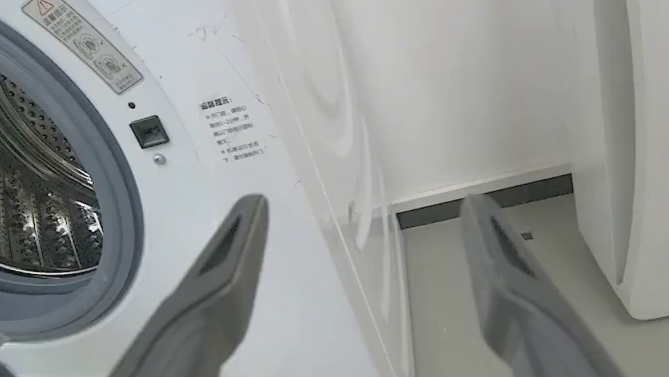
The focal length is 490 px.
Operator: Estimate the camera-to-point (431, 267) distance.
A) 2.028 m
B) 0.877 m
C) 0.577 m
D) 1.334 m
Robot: B) 0.877 m
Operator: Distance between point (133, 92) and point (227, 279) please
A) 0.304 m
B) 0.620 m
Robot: A) 0.304 m
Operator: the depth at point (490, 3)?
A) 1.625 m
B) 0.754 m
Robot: B) 0.754 m
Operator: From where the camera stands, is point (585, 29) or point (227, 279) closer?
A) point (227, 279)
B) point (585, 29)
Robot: A) point (227, 279)
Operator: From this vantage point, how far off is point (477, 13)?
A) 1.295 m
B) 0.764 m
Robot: B) 0.764 m
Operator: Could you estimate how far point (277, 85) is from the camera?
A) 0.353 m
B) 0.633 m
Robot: A) 0.353 m
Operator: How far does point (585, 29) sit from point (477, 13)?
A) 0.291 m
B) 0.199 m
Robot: A) 0.291 m
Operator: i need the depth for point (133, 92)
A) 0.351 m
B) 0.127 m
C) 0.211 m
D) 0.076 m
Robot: A) 0.351 m
